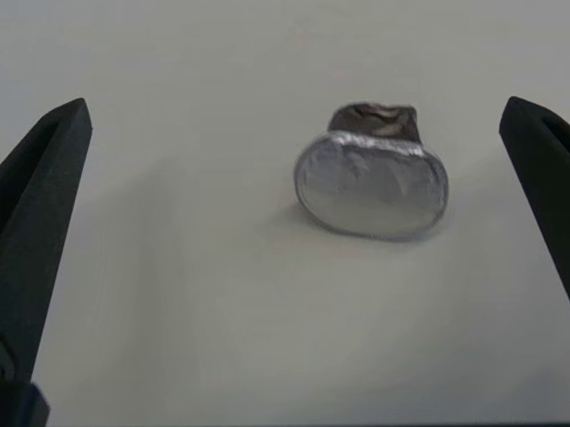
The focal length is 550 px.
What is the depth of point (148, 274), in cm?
14.6
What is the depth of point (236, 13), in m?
0.178
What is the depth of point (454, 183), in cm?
14.7
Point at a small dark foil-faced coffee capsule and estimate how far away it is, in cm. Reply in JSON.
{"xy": [372, 184], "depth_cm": 12.7}
